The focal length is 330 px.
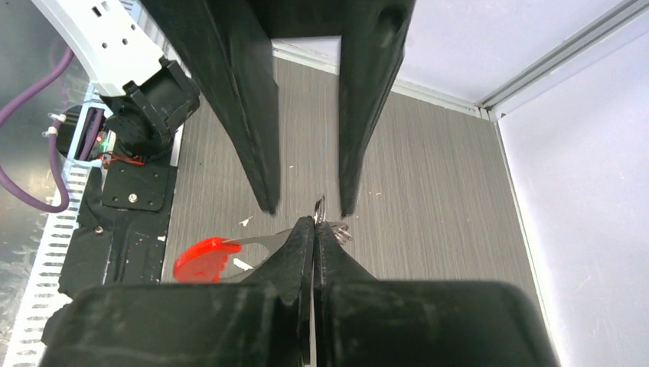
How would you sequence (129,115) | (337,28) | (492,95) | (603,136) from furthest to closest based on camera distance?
(492,95) → (603,136) → (129,115) → (337,28)

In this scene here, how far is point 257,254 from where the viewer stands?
0.46 metres

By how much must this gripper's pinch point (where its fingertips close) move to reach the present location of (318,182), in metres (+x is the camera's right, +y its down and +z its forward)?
(0.000, -0.027, 0.397)

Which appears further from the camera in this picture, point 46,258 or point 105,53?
point 46,258

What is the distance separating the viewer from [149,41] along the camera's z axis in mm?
329

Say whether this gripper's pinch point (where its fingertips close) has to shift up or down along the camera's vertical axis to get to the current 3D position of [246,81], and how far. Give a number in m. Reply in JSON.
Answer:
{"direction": "up", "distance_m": 0.053}

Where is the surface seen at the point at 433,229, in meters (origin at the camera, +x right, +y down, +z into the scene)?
(0.210, 0.078, 0.613)

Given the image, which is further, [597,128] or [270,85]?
[597,128]

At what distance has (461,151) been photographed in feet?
2.39

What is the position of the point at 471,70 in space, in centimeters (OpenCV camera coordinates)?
(35.5, -27.4, 77.0)

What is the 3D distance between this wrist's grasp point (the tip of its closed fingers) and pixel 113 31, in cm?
28.9

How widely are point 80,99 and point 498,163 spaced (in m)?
0.81

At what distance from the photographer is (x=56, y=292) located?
0.36 m

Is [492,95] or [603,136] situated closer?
[603,136]

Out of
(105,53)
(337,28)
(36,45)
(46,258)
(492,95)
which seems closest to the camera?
(337,28)

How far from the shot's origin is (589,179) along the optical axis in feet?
2.11

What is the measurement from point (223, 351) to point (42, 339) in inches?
17.21

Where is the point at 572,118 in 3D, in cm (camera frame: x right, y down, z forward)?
(53.1, -14.6, 68.8)

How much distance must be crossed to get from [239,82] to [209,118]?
1.425 ft

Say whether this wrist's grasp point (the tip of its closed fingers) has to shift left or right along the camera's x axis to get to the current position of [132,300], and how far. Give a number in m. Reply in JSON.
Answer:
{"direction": "left", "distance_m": 0.016}

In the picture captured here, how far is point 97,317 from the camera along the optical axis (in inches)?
1.27

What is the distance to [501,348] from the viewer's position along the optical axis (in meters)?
0.03

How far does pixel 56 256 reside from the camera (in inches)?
14.48

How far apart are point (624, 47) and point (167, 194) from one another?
33.33 inches

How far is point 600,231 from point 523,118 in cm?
30.8

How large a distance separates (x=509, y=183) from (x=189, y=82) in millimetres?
710

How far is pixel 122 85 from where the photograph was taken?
0.31m
